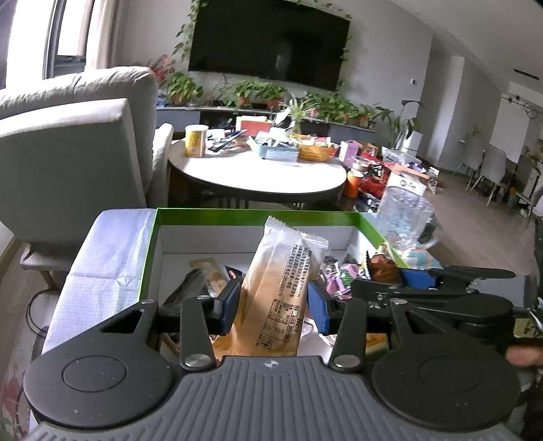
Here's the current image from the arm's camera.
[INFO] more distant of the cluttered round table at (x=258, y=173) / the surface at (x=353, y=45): The surface at (x=353, y=45)
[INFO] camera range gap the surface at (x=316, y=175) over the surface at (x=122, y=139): 53.6 centimeters
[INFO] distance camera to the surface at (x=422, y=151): 371.0 centimeters
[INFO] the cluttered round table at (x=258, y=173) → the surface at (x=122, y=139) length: 52.2 centimeters
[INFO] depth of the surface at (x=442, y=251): 155.1 centimeters
